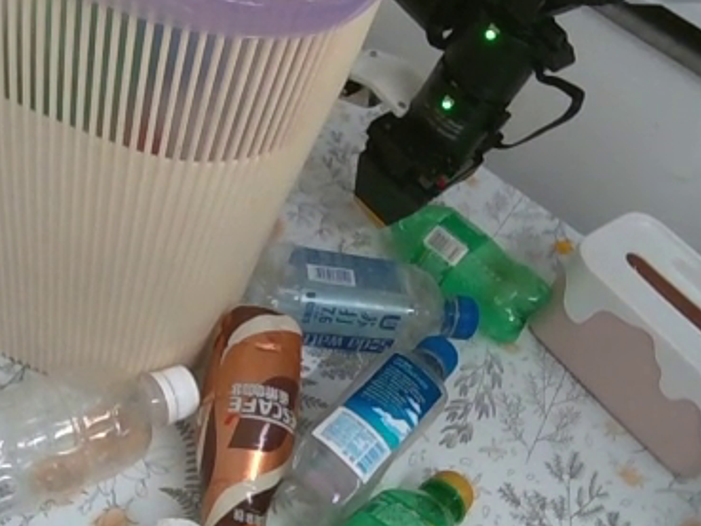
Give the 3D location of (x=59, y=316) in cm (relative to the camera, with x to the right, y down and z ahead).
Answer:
(-14.8, 2.7, 38.2)

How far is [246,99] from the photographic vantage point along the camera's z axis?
0.290 metres

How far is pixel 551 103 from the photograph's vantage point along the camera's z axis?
836 millimetres

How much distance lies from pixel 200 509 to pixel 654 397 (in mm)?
335

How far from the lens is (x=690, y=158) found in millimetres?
781

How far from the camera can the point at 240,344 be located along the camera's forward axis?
1.403 feet

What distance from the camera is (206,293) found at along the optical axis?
0.391m

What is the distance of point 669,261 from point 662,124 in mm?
245

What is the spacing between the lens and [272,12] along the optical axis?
0.260m

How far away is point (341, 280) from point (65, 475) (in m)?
0.213

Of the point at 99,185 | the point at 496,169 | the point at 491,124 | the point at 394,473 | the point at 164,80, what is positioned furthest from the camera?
the point at 496,169

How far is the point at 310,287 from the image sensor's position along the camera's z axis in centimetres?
48.8

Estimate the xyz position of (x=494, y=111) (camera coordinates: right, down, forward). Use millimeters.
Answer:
(96, -101, 502)

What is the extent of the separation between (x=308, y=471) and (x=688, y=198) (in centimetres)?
58.2

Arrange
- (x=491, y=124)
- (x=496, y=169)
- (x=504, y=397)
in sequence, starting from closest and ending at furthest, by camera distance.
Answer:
1. (x=491, y=124)
2. (x=504, y=397)
3. (x=496, y=169)

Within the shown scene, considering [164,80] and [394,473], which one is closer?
[164,80]

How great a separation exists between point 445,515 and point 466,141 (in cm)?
24.8

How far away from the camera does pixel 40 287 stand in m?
0.370

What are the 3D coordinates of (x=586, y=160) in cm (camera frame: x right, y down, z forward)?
(26.5, -11.5, 84.3)

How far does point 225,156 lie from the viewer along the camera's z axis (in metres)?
0.310

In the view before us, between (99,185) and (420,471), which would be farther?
(420,471)

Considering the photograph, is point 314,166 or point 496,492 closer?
point 496,492

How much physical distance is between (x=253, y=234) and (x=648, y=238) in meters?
0.367
